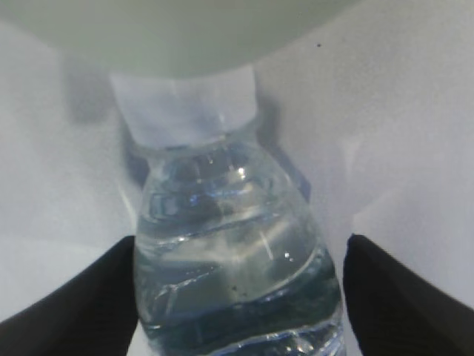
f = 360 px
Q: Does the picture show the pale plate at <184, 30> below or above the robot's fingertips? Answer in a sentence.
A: In the picture, the pale plate at <184, 30> is above the robot's fingertips.
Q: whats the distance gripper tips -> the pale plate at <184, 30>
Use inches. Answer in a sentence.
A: The distance separating the pale plate at <184, 30> from the fingertips is 2.9 inches.
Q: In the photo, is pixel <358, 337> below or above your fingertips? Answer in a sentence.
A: In the photo, pixel <358, 337> is below the fingertips.
